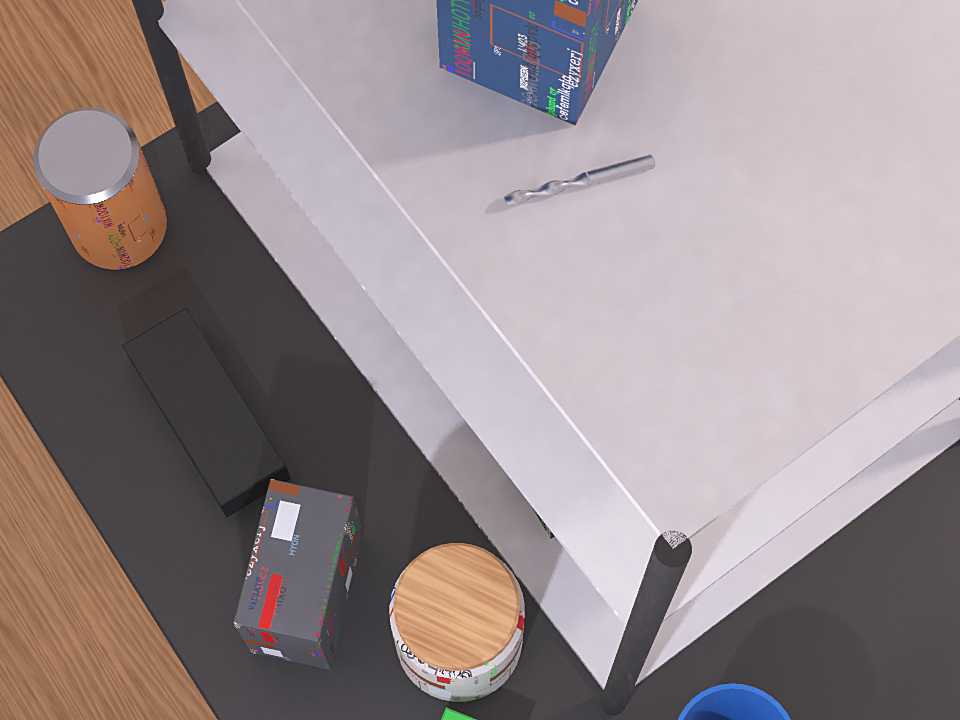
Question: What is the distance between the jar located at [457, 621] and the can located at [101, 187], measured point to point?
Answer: Roughly 0.35 metres in a straight line.

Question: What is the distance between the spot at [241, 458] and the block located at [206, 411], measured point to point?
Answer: Roughly 0.04 metres in a straight line.

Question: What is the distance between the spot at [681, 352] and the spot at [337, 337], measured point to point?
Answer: Roughly 0.49 metres in a straight line.

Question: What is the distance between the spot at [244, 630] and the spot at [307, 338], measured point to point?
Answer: Roughly 0.23 metres in a straight line.

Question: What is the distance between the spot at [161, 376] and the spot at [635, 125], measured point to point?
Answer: Roughly 0.49 metres in a straight line.

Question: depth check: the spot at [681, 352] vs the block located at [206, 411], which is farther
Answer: The block located at [206, 411], I'd say.

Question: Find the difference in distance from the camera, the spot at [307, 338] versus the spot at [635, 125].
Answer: Estimated 0.42 metres.

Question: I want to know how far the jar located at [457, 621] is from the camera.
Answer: The jar located at [457, 621] sits about 1.17 metres away.

